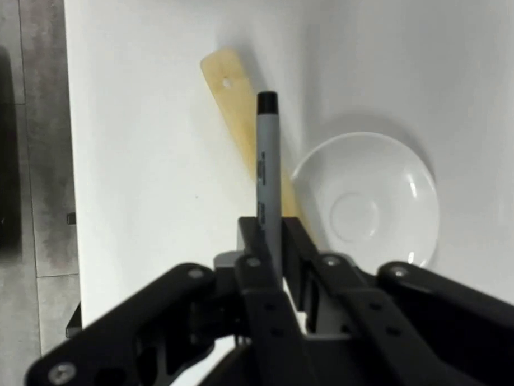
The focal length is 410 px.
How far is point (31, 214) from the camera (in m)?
1.053
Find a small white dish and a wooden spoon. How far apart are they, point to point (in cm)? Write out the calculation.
Small white dish: pixel (354, 218), depth ≈ 29.6 cm
Wooden spoon: pixel (228, 94), depth ≈ 25.4 cm
Gap across the image ≈ 12.3 cm
Depth gap = 29.6 - 25.4 = 4.2 cm
Distance = √(gap across the image² + depth gap²) = √(12.3² + 4.2²) = 13.0 cm
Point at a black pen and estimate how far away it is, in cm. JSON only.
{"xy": [268, 162], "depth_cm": 16.5}
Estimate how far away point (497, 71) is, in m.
0.313
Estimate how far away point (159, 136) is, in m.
0.276
